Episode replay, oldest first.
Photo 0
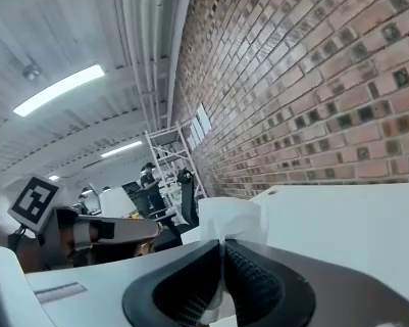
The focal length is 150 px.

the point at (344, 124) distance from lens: 0.388 metres
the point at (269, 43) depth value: 0.541 metres
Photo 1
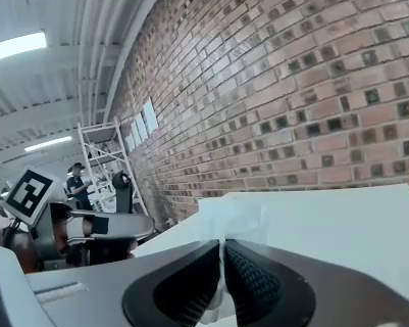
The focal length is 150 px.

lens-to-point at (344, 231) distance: 0.256 metres
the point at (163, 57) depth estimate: 1.031 metres
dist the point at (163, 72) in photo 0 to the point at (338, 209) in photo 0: 2.834 metres
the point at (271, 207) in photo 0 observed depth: 0.604 metres
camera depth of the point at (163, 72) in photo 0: 2.364 metres
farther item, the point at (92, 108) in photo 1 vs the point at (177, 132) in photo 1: the point at (92, 108) in photo 1
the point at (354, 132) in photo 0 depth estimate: 0.361 metres
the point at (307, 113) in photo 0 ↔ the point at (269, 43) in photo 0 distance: 0.361 metres
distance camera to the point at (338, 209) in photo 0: 0.346 metres
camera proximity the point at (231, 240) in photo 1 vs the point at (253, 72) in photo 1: the point at (231, 240) in photo 1
